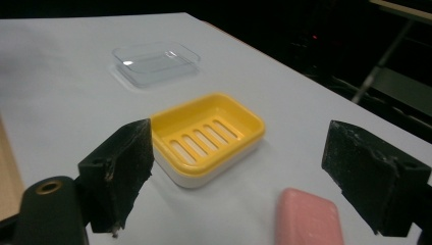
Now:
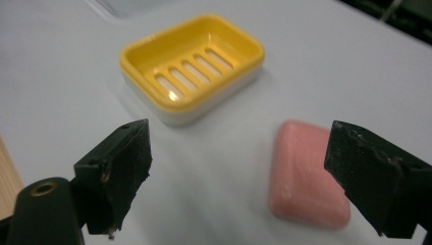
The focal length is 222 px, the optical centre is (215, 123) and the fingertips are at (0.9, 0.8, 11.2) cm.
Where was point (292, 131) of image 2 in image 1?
[293, 198]
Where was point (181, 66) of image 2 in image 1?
[193, 135]
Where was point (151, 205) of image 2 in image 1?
out of view
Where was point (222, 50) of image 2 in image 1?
[228, 122]
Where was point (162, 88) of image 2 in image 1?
[176, 152]
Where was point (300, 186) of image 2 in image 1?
out of view
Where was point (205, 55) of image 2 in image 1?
[213, 126]
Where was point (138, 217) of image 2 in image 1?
out of view
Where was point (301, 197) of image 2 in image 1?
out of view
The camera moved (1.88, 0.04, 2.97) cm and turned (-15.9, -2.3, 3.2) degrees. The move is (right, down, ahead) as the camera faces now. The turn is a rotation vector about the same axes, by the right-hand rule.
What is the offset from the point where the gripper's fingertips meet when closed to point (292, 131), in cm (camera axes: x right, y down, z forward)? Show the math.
In image 1: (293, 198)
Lens distortion: small
Without the rotation = (293, 198) rotated by (15.9, 2.3, -3.2) degrees = (301, 130)
Shift in x = 301 - 292 = 9 px, too small to triangulate
Estimated depth ~ 18.1 cm
Right of the camera = (x - centre x) * depth / focal length = (292 - 215) * 18.1 / 222 = 6.3 cm
Down from the camera = (y - centre y) * depth / focal length = (131 - 123) * 18.1 / 222 = 0.7 cm
From the fingertips = (right, down, depth) - fingertips = (6.3, 0.7, 18.1) - (0.9, 0.8, 11.2) = (5.4, -0.1, 6.9) cm
Between the fingers? no
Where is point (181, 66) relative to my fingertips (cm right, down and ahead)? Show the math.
In image 1: (193, 135)
Lens distortion: small
Without the rotation = (193, 135) rotated by (15.9, 2.3, -3.2) degrees = (201, 74)
Shift in x = 201 - 181 = 20 px
Pixels from centre = 201 - 215 = -14 px
Depth = (focal length * move right - pixels from centre * move ahead) / shift = (222 * 1.88 - (-14) * 2.97) / 20 = (417.36 - (-41.58)) / 20 = 458.94 / 20 = 22.9 cm
Right of the camera = (x - centre x) * depth / focal length = (181 - 215) * 22.9 / 222 = -3.5 cm
Down from the camera = (y - centre y) * depth / focal length = (66 - 123) * 22.9 / 222 = -5.9 cm
From the fingertips = (right, down, depth) - fingertips = (-3.5, -5.9, 22.9) - (0.9, 0.8, 11.2) = (-4.4, -6.7, 11.7) cm
Between the fingers? no
